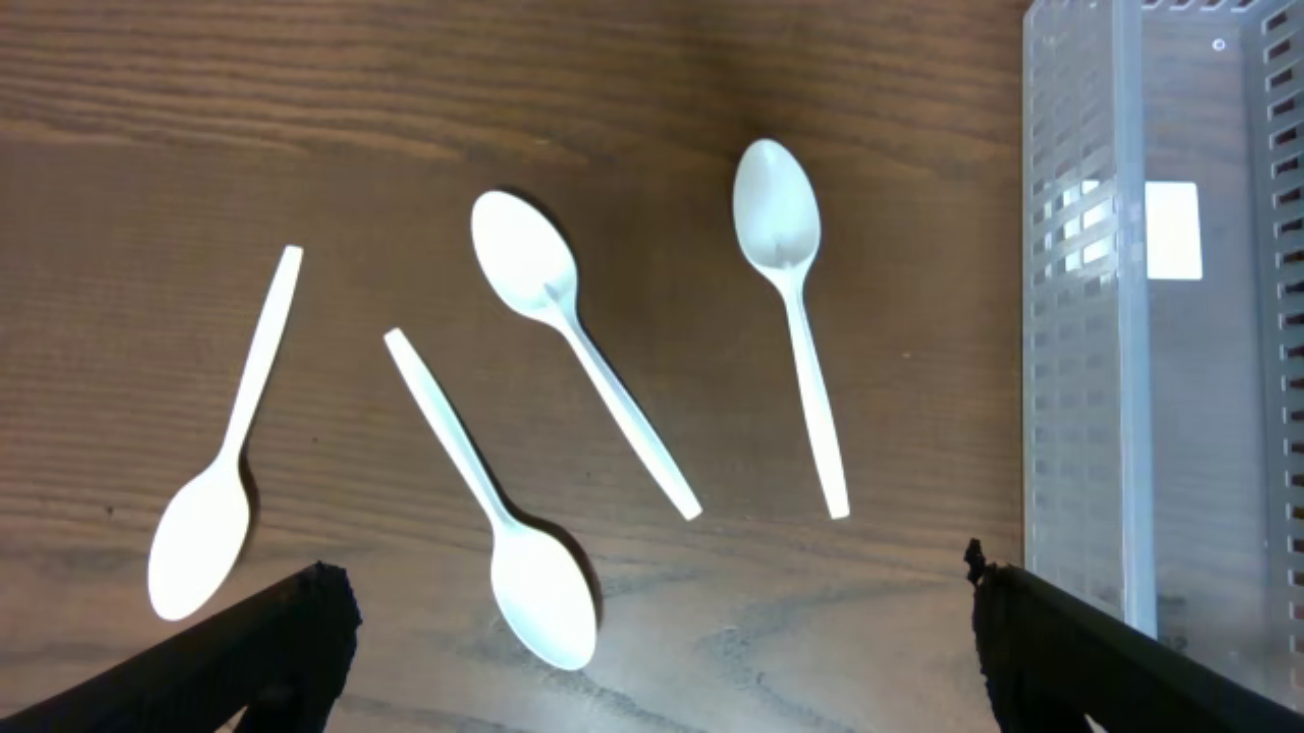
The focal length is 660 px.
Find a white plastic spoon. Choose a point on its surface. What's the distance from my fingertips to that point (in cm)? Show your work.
Where the fingertips would meet: at (651, 602), depth ≈ 9.5 cm
White plastic spoon: at (777, 212), depth ≈ 29.4 cm
Forward = object depth - fingertip depth = 29.4 - 9.5 = 19.9 cm
Right of the fingertips ≈ 5.4 cm
Down from the fingertips ≈ -10.3 cm
Distance = √(forward² + right² + down²) = √(19.9² + 5.4² + (-10.3)²) = 23.0 cm
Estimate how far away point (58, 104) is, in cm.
31.9
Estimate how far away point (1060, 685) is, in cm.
7.6
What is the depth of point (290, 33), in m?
0.320
